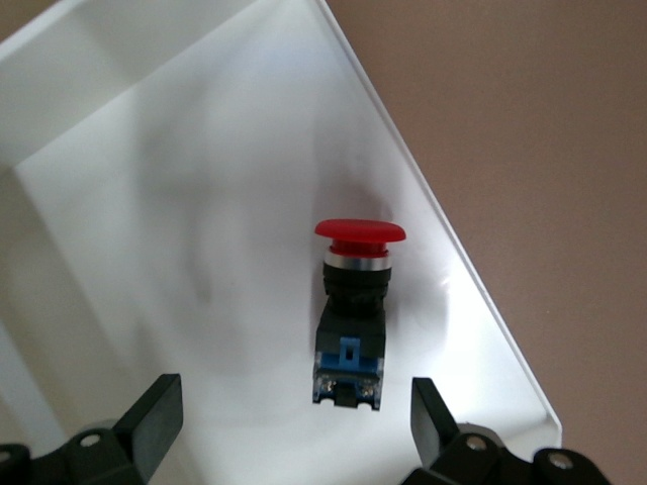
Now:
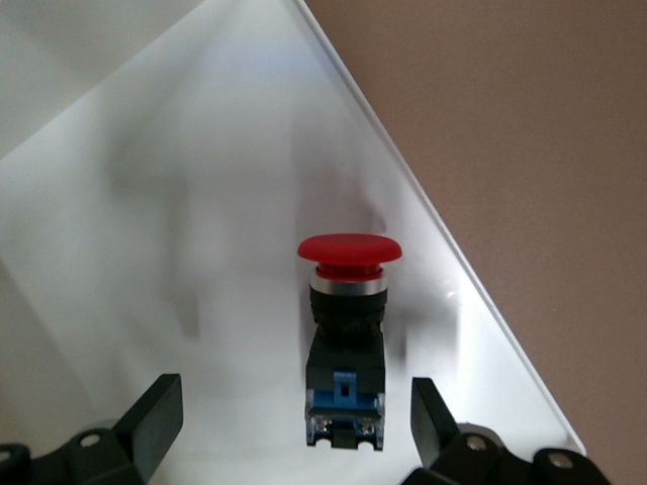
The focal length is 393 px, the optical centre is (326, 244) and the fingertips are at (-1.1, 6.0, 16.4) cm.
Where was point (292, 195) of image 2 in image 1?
[310, 184]
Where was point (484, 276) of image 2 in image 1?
[483, 275]
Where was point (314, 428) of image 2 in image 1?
[320, 389]
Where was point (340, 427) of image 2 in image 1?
[343, 387]
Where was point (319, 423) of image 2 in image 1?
[325, 384]
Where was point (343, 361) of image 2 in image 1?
[349, 328]
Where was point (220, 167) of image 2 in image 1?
[245, 158]
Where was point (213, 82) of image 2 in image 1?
[242, 82]
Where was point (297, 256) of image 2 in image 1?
[313, 236]
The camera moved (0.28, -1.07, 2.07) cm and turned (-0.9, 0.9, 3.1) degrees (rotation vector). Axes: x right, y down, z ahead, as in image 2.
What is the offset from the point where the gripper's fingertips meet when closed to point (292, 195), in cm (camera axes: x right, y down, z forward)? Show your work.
Match in image 1: (310, 184)
Lens distortion: small
Without the rotation = (310, 184) rotated by (0.9, -0.9, -3.1) degrees = (300, 179)
Parallax in y = 179 - 195 = -16 px
Pixels from centre = 179 - 244 = -65 px
Depth = (focal length × move down - pixels from centre × move ahead) / parallax = (393 × (-1.07) - (-65) × 2.07) / (-16) = (-420.51 - (-134.55)) / (-16) = -285.96 / (-16) = 17.9 cm
Right of the camera = (x - centre x) × depth / focal length = (292 - 326) × 17.9 / 393 = -1.5 cm
Down from the camera = (y - centre y) × depth / focal length = (195 - 244) × 17.9 / 393 = -2.2 cm
Offset = (right, down, depth) - fingertips = (-1.5, -2.2, 17.9) - (-1.1, 6.0, 16.4) = (-0.4, -8.2, 1.5) cm
Between the fingers? no
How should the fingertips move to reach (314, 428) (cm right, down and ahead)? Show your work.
Match in image 1: (320, 389)
Lens distortion: small
Without the rotation = (320, 389) rotated by (0.9, -0.9, -3.1) degrees = (322, 382)
Parallax in y = 382 - 428 = -46 px
Pixels from centre = 382 - 244 = 138 px
Depth = (focal length × move down - pixels from centre × move ahead) / parallax = (393 × (-1.07) - 138 × 2.07) / (-46) = (-420.51 - 285.66) / (-46) = -706.17 / (-46) = 15.4 cm
Right of the camera = (x - centre x) × depth / focal length = (314 - 326) × 15.4 / 393 = -0.5 cm
Down from the camera = (y - centre y) × depth / focal length = (428 - 244) × 15.4 / 393 = 7.2 cm
Offset = (right, down, depth) - fingertips = (-0.5, 7.2, 15.4) - (-1.1, 6.0, 16.4) = (0.6, 1.2, -1.0) cm
Between the fingers? maybe
